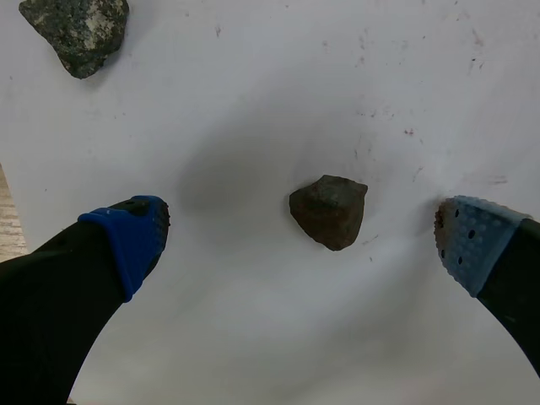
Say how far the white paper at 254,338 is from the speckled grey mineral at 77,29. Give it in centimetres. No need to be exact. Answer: It comes to 13 cm.
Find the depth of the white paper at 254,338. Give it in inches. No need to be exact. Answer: It's about 6 in away.
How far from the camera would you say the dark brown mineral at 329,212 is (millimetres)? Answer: It's 100 mm away.
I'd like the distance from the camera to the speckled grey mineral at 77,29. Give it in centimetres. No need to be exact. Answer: That's 9 cm.
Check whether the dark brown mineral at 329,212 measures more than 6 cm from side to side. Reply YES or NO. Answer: NO
